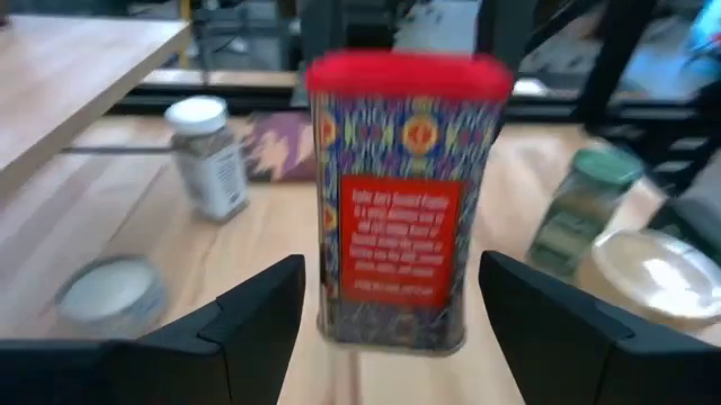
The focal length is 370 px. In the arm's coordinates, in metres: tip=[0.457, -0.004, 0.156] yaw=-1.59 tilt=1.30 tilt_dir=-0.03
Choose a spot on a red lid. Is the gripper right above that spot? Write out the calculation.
Red lid: pixel (352, 72)
Spot straight below the gripper: (397, 269)
Gap right in the image ≈ -0.015 m
Gap up in the image ≈ -0.002 m
Image right, in the arm's axes = (cos(yaw), sin(yaw)) = (cos(-1.59), sin(-1.59)) = (-0.019, -1.000)
Image up, in the arm's axes = (-sin(yaw), cos(yaw)) = (1.000, -0.019)
Move = gap right · image right + gap up · image up = -0.015 · (-0.019, -1.000) + (-0.002) · (1.000, -0.019) = (-0.002, 0.015) m
New position = tip + move = (0.457, -0.004) + (-0.002, 0.015) = (0.455, 0.011) m
Length of the move = √((-0.002)² + 0.015²) = 0.015 m
Lined up (within 0.02 m)? 0.015 < 0.02, so yes
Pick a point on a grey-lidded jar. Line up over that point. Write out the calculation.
Grey-lidded jar: pixel (206, 147)
Spot straight below the gripper: (397, 269)
Gap right in the image ≈ -0.138 m
Gap up in the image ≈ 0.191 m
Image right, in the arm's axes = (cos(yaw), sin(yaw)) = (cos(-1.59), sin(-1.59)) = (-0.019, -1.000)
Image up, in the arm's axes = (-sin(yaw), cos(yaw)) = (1.000, -0.019)
Move = gap right · image right + gap up · image up = -0.138 · (-0.019, -1.000) + 0.191 · (1.000, -0.019) = (0.194, 0.134) m
New position = tip + move = (0.457, -0.004) + (0.194, 0.134) = (0.651, 0.130) m
Length of the move = √(0.194² + 0.134²) = 0.236 m
Lined up before moving (within 0.02 m)? 0.236 ≥ 0.02, so no
